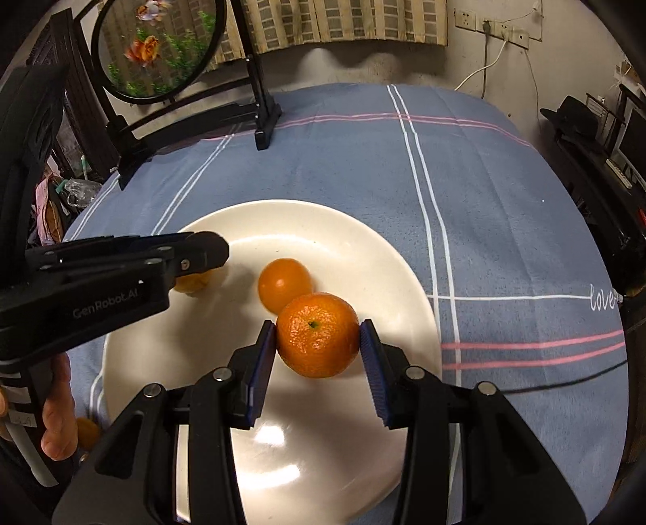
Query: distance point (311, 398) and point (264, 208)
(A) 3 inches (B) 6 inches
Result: (B)
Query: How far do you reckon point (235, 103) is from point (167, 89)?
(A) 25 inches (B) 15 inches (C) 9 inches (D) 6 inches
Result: (D)
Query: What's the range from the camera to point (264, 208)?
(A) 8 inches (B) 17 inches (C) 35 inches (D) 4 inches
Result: (A)
